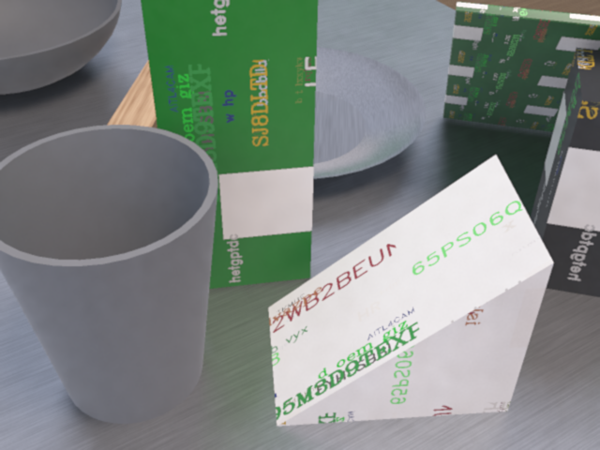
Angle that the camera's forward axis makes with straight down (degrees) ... 51
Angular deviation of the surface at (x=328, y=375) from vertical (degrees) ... 49
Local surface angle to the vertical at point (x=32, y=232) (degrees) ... 8
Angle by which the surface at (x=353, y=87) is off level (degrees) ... 25
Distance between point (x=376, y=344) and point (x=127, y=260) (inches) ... 4
